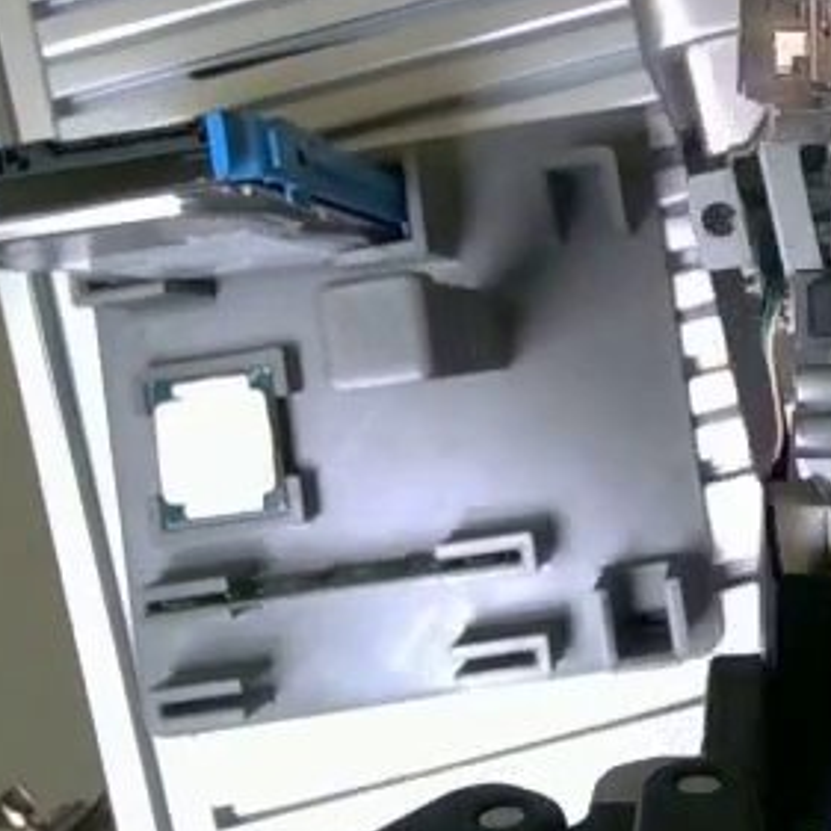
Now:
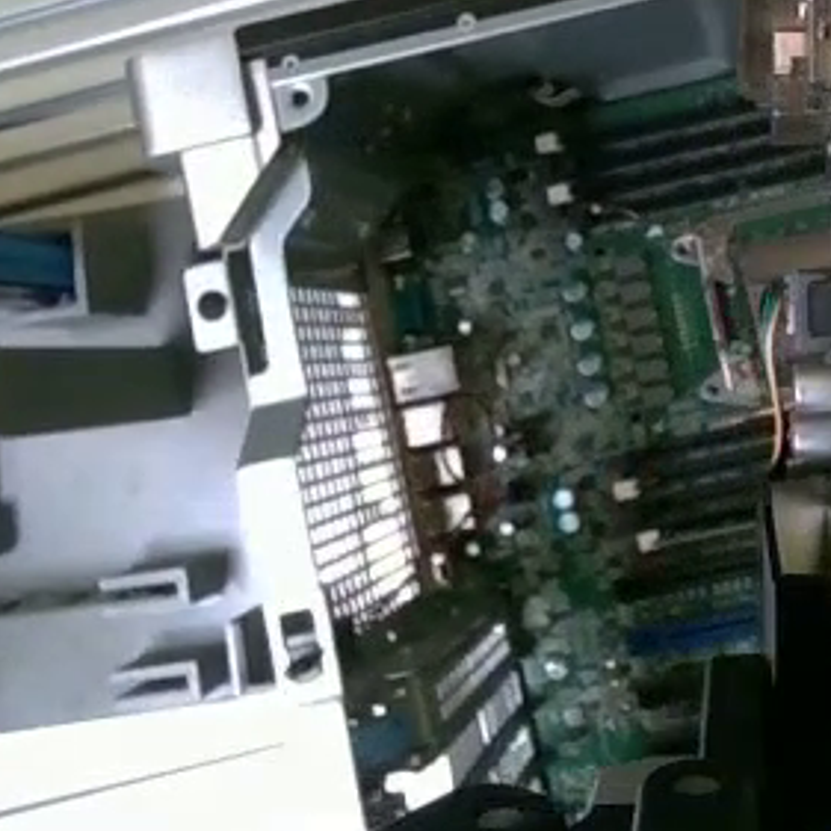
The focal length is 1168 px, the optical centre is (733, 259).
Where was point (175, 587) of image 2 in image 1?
[519, 553]
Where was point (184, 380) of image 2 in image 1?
[506, 328]
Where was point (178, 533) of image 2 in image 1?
[499, 498]
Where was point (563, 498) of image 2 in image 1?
out of view
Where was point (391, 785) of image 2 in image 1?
out of view
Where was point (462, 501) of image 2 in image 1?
out of view
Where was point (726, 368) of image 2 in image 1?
out of view
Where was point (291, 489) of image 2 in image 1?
out of view
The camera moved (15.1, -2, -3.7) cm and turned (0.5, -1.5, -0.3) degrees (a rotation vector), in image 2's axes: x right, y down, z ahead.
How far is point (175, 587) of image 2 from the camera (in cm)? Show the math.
Match in image 1: (519, 553)
Lens distortion: small
Corrected for the turn = (519, 553) rotated by (-0.5, 1.5, 0.3) degrees = (548, 561)
Parallax in x = 548 - 175 = 373 px
Pixels from centre = 548 - 733 = -185 px
Depth = (focal length * move right - pixels from centre * move ahead) / parallax = (1168 * 15.1 - (-185) * (-3.7)) / 373 = (17636.8 - 684.5) / 373 = 16952.3 / 373 = 45.4 cm
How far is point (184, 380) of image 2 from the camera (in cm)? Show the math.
Match in image 1: (506, 328)
Lens distortion: small
Corrected for the turn = (506, 328) rotated by (-0.5, 1.5, 0.3) degrees = (537, 337)
Parallax in x = 537 - 184 = 353 px
Pixels from centre = 537 - 733 = -196 px
Depth = (focal length * move right - pixels from centre * move ahead) / parallax = (1168 * 15.1 - (-196) * (-3.7)) / 353 = (17636.8 - 725.2) / 353 = 16911.6 / 353 = 47.9 cm
